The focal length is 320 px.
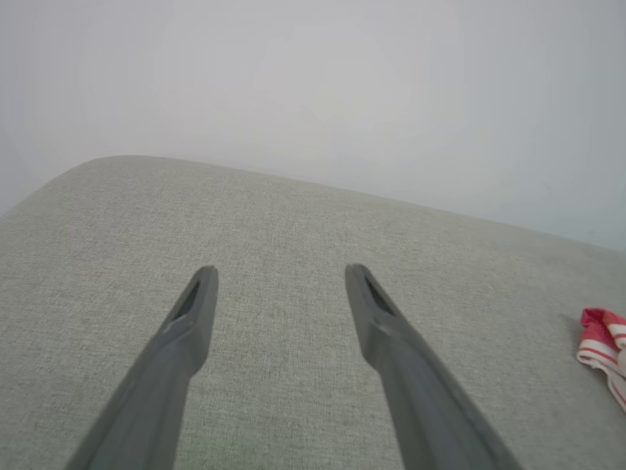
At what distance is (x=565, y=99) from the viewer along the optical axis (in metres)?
0.551

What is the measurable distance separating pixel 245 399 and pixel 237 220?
0.177 metres

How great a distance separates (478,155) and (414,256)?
38.5cm

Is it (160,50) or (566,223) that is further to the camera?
(566,223)

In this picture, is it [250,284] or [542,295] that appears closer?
[250,284]

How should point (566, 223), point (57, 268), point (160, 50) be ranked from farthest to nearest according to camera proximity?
1. point (566, 223)
2. point (160, 50)
3. point (57, 268)

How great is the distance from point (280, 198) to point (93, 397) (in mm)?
256

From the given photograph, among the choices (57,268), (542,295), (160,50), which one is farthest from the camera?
(160,50)

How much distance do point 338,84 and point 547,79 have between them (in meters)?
0.336

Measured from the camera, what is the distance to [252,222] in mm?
315

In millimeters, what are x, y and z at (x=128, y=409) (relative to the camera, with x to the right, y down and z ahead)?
(-35, 33, 58)

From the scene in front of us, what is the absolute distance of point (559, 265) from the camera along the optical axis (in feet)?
1.177

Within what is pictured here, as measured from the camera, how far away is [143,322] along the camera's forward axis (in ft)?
0.662

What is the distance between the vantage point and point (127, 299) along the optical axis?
21.3cm

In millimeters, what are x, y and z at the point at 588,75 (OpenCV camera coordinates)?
(444, -257, 530)

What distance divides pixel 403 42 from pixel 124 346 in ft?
1.741

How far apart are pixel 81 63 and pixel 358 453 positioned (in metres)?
0.654

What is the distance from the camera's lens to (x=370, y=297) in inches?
3.47

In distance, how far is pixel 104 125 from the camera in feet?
1.778

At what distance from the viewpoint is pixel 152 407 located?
0.199ft

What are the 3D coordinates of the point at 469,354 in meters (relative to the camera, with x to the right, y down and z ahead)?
(0.109, 0.083, 0.237)

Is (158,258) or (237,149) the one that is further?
(237,149)

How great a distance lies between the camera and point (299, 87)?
20.44 inches
